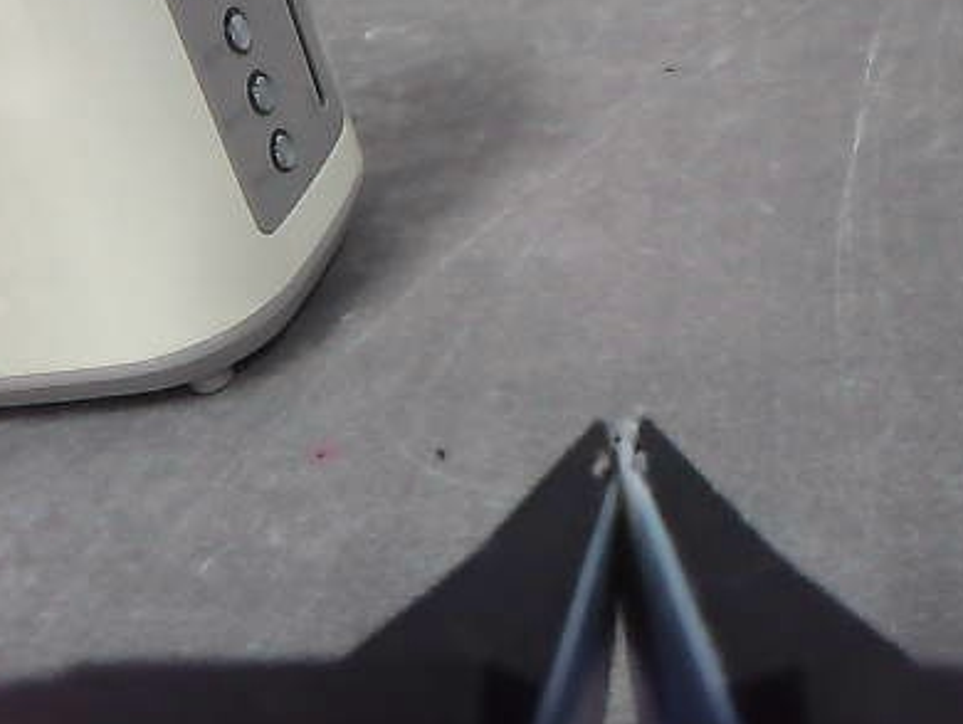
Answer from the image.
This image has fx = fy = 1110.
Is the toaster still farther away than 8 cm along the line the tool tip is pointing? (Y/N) Y
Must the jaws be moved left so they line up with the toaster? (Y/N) Y
